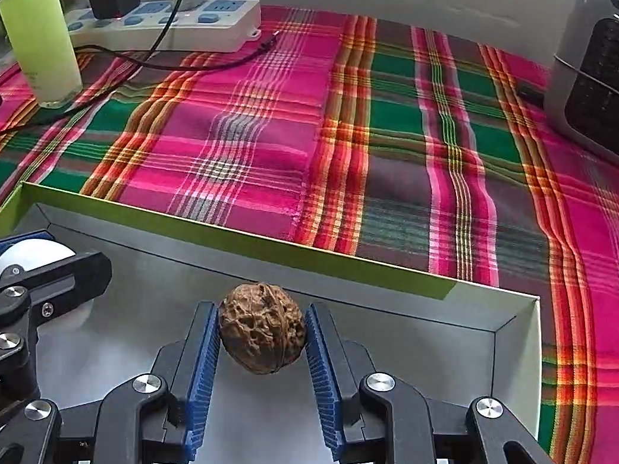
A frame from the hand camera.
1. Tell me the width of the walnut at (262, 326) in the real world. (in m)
About 0.029 m across.
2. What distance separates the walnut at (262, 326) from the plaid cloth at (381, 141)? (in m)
It comes to 0.152 m.
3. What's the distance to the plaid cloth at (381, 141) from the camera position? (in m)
0.211 m, roughly.
